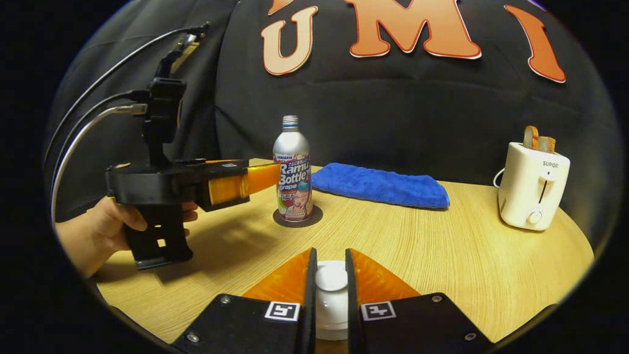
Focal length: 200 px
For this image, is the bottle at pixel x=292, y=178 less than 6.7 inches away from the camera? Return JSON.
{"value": false}
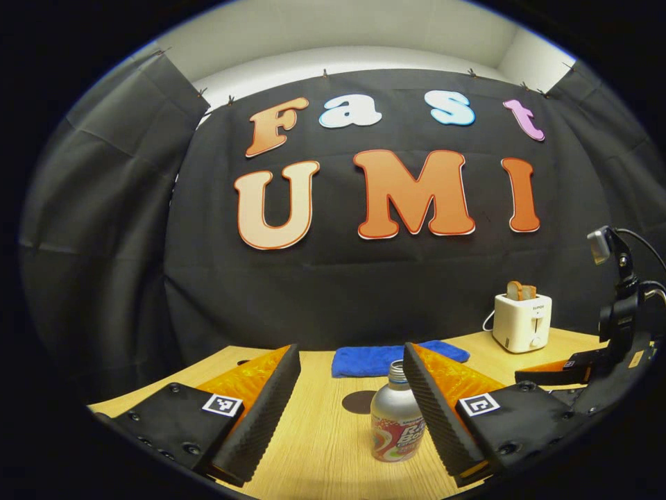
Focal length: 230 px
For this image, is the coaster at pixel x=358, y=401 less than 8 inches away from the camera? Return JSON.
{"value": false}
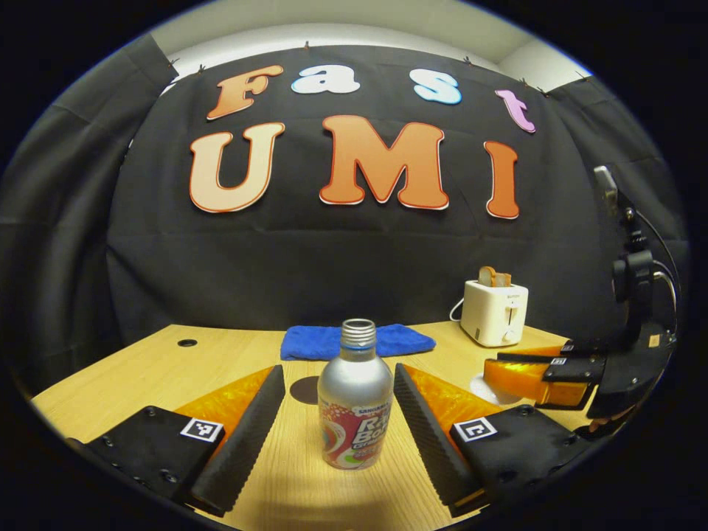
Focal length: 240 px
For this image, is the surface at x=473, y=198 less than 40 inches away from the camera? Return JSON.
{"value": true}
